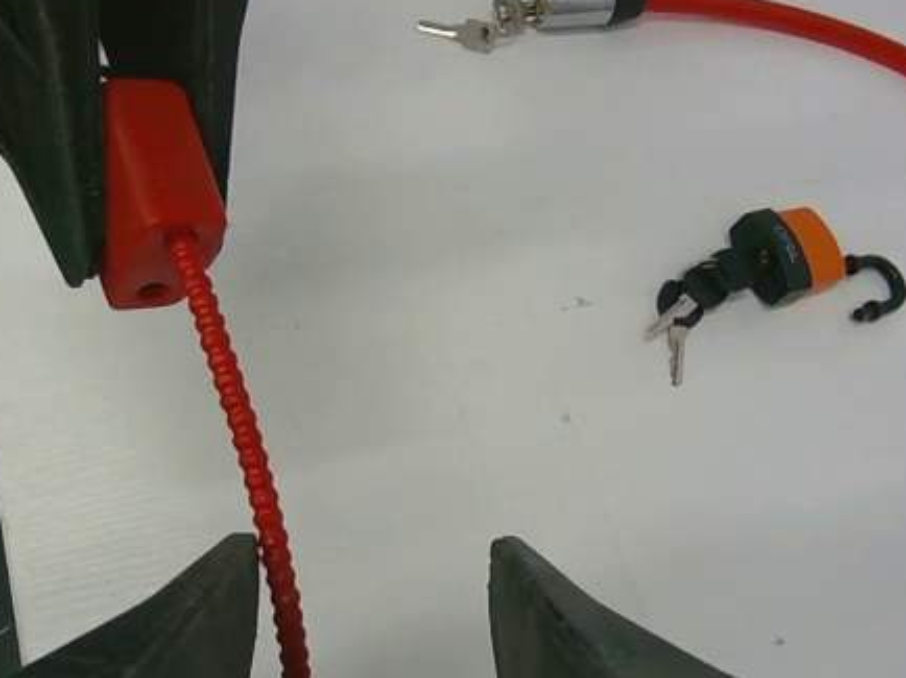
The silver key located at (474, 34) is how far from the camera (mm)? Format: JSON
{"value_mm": 426}

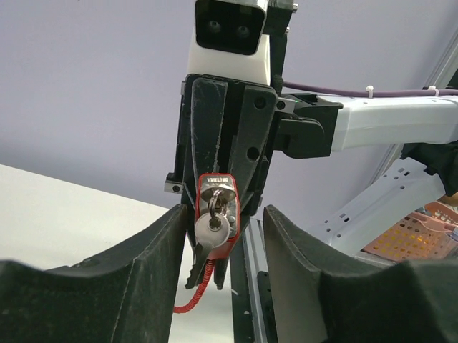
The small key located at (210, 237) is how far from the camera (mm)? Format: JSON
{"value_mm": 132}

